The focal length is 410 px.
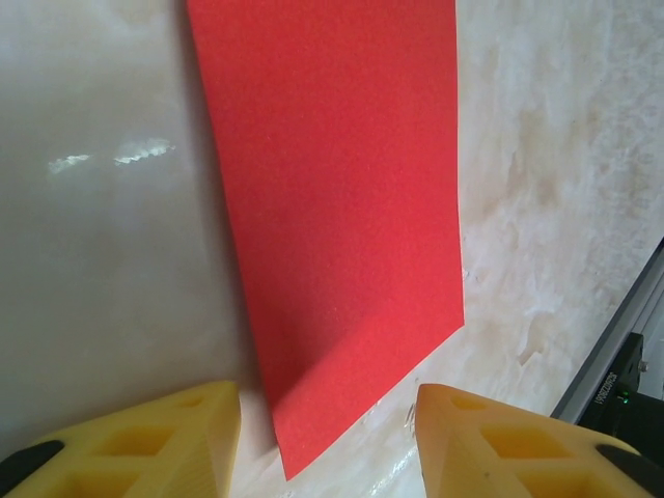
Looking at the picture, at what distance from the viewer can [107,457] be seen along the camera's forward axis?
0.06 m

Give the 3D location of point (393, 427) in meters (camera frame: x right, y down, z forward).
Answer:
(0.024, 0.062, 0.144)

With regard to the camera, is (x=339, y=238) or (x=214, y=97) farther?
(x=339, y=238)

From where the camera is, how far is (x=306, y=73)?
0.315 ft

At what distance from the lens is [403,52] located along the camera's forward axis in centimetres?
11.8

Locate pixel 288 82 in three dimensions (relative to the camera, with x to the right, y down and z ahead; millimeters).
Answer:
(-8, -39, 93)

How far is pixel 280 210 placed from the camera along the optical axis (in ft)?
0.32

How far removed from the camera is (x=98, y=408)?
7.6cm

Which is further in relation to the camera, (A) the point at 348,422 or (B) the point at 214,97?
(A) the point at 348,422

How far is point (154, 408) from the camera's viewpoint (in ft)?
0.25

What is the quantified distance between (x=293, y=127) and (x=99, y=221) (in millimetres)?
47

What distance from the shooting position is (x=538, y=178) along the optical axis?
0.644 ft

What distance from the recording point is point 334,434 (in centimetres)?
12.2

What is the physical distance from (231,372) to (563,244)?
21.3 cm

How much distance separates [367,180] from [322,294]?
0.04 metres

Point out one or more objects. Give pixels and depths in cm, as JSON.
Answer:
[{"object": "metal rail", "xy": [610, 344], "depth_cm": 34.5}]

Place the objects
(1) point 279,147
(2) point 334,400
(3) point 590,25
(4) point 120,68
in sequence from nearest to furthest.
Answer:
(4) point 120,68, (1) point 279,147, (2) point 334,400, (3) point 590,25

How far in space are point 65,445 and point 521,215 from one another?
0.19m
